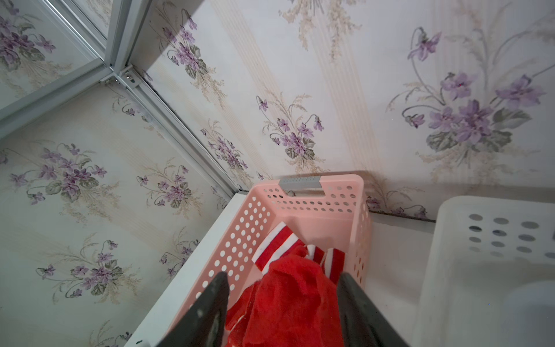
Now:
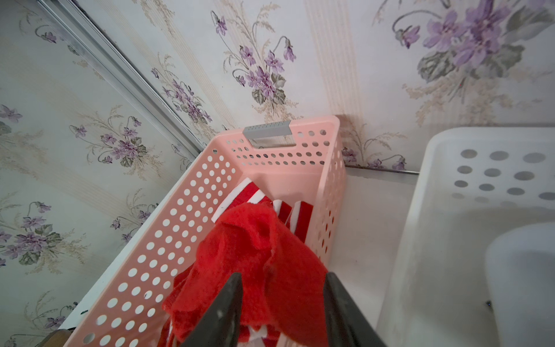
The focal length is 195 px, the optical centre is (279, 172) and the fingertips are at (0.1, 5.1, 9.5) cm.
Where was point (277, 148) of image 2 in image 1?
[308, 196]
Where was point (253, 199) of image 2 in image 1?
[288, 242]
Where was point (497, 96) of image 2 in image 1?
[498, 165]
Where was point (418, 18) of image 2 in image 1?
[421, 109]
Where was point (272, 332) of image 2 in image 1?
out of view
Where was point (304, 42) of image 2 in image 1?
[331, 119]
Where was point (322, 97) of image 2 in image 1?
[346, 156]
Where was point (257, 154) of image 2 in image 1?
[290, 201]
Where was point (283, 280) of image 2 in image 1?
[331, 323]
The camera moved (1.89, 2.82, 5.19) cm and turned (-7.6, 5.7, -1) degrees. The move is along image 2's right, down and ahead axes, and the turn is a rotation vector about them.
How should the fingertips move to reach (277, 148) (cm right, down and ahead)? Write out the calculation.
Match in image 1: (308, 196)
Lens distortion: small, but non-square pixels can throw off triangulation
Depth by eye ≈ 28.3 cm
Right of the camera ≈ -0.3 cm
Down from the camera ≈ -3.3 cm
From the fingertips = (right, down, depth) − fingertips = (-0.3, -3.3, 28.3) − (0.1, 5.1, 9.5) = (-0.4, -8.4, 18.8) cm
Between the fingers? no
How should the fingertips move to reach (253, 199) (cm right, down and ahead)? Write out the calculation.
Match in image 1: (288, 242)
Lens distortion: small
Without the rotation = (288, 242) rotated by (7.6, -5.7, 1) degrees = (268, 214)
Shift in x = 268 − 253 = 15 px
Pixels from centre = 268 − 279 = -11 px
Depth = (focal length × move right − pixels from centre × move ahead) / shift = (195 × 1.89 − (-11) × 5.19) / 15 = (368.55 − (-57.09)) / 15 = 425.64 / 15 = 28.4 cm
Right of the camera ≈ -3.7 cm
Down from the camera ≈ 3.7 cm
From the fingertips = (right, down, depth) − fingertips = (-3.7, 3.7, 28.4) − (0.1, 5.1, 9.5) = (-3.8, -1.4, 18.9) cm
Between the fingers? no
